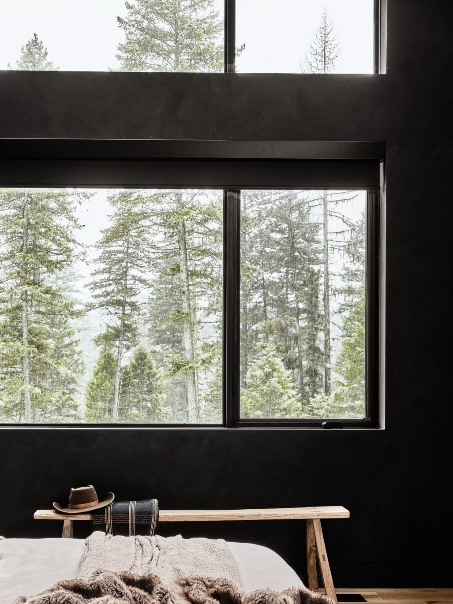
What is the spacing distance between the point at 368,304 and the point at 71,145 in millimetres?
1807

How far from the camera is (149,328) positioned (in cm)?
381

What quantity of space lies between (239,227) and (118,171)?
2.34 feet

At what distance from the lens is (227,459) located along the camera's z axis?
144 inches

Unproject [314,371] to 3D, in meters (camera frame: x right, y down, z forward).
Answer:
(0.47, 0.38, 3.88)

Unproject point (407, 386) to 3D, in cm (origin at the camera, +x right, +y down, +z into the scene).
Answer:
(95, 45, 380)

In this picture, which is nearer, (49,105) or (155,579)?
(155,579)

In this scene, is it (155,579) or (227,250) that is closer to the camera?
(155,579)

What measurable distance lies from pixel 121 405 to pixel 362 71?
225 centimetres

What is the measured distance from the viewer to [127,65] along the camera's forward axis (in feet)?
12.5

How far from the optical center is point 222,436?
3.67m

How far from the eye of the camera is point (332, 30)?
397 centimetres

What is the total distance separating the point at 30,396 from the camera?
12.2 ft

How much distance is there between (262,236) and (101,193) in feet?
2.96

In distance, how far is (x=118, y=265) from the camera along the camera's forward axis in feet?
12.5

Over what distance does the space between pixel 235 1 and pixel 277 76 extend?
0.53 metres

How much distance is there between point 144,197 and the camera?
3.83 meters

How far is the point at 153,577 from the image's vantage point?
1.79m

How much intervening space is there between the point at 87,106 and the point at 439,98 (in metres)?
1.86

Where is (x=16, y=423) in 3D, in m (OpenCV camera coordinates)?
(-1.12, 0.65, 3.70)

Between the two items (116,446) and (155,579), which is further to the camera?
(116,446)
